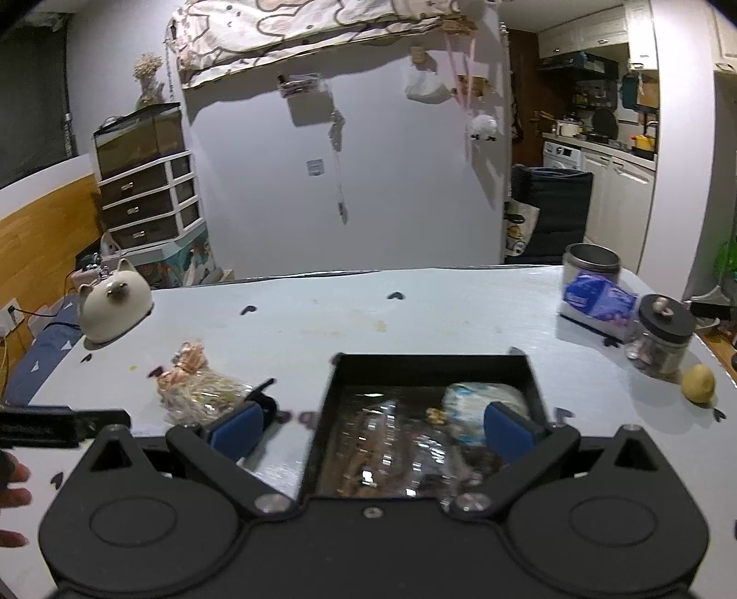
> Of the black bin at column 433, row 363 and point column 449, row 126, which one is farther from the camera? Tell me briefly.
point column 449, row 126
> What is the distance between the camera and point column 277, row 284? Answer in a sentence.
It's about 0.644 m away.
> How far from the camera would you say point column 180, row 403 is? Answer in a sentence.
The camera is 0.349 m from point column 180, row 403.
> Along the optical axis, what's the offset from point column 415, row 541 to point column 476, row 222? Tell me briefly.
Estimated 1.144 m.
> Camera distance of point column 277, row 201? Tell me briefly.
About 1.166 m.
